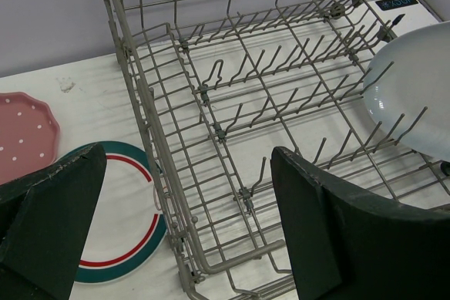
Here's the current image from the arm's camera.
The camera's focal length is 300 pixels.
Along where the gripper points, the separation between its tips and the pink dotted plate at <7, 130> is 20.6 centimetres.
The left-right offset of the pink dotted plate at <7, 130> with respect to the end effector is 30.3 centimetres to the left.
Measured at the fingertips, my distance to the teal-and-red-rimmed round plate at <127, 230> is 32.4 centimetres.
